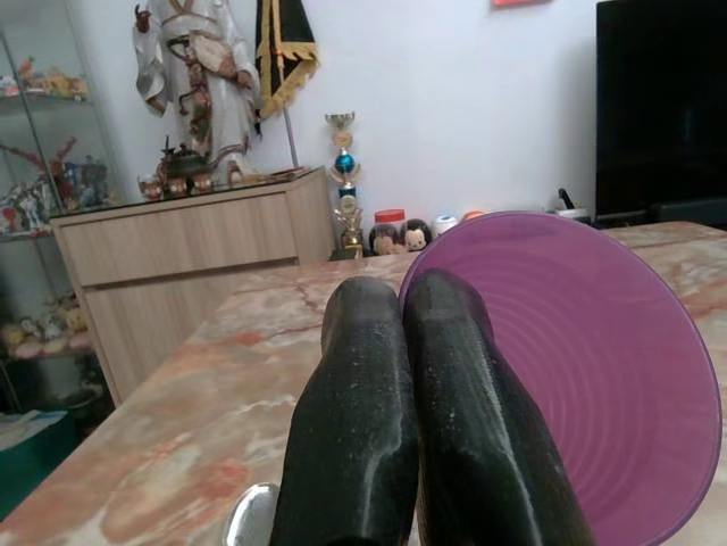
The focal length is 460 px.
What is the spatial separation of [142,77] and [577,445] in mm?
1424

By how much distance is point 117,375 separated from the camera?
1186mm

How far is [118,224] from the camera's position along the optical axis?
1.05 metres

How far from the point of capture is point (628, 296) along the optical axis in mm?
119

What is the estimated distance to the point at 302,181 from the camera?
1159 mm

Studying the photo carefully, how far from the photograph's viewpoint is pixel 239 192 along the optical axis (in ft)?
3.35

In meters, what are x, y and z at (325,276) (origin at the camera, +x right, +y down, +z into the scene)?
(-0.080, 0.004, 0.859)

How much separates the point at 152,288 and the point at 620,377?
3.763 feet

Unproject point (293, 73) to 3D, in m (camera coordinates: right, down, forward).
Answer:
(-0.240, -0.650, 1.474)

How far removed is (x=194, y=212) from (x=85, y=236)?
27.0 cm

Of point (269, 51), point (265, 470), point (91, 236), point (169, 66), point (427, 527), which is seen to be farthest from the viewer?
point (269, 51)

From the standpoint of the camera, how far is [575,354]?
13.0 centimetres

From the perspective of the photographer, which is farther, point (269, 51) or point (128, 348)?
point (269, 51)

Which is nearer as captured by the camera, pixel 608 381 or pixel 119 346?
pixel 608 381

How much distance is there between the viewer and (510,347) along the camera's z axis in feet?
0.45

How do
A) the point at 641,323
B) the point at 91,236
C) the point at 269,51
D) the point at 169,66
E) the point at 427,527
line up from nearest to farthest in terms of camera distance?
the point at 427,527 → the point at 641,323 → the point at 91,236 → the point at 169,66 → the point at 269,51

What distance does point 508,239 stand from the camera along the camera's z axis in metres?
0.12

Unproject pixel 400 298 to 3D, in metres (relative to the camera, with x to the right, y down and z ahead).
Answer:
(0.007, 0.005, 0.103)

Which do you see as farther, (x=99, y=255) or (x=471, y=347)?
(x=99, y=255)

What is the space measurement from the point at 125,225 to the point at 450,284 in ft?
3.69

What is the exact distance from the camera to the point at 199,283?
3.606 feet

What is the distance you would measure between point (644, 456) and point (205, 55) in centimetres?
138.9

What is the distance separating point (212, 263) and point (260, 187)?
216mm
